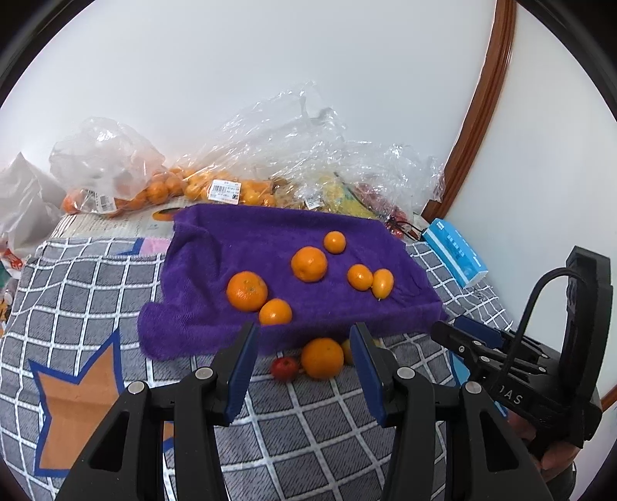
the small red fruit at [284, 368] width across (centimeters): 2.9
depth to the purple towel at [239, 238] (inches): 12.9
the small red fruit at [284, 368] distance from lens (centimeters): 19.5
